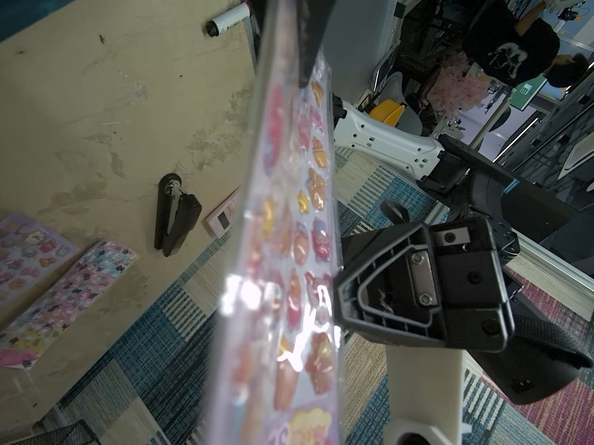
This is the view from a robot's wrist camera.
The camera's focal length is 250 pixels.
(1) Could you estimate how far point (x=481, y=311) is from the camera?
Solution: 5.2 inches
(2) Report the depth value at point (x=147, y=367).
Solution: 23.3 inches
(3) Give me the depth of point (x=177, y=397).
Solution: 22.4 inches
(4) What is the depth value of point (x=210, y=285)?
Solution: 26.1 inches
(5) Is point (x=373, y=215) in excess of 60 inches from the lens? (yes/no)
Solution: no
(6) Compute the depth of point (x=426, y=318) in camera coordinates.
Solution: 5.3 inches
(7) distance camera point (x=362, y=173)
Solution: 31.0 inches
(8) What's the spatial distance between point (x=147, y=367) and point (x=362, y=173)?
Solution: 29.9 inches
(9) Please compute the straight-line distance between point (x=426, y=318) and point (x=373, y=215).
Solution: 24.5 inches
